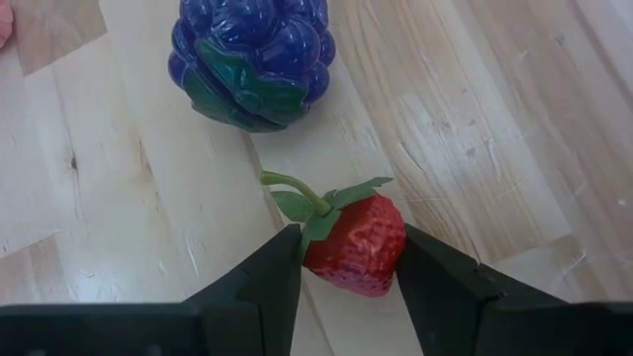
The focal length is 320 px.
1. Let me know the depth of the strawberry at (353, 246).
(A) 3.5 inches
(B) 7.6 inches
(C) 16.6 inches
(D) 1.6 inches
A
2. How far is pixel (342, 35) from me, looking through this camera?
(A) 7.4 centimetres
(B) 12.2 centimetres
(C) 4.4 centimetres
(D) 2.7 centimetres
B
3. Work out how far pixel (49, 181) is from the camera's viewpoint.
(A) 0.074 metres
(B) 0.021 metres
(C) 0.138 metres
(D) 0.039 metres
C
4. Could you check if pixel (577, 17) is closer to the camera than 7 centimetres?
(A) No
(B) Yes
A
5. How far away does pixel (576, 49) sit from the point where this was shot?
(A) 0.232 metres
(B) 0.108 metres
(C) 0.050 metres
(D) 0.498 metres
B
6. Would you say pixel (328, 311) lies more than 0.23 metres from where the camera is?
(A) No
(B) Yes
A
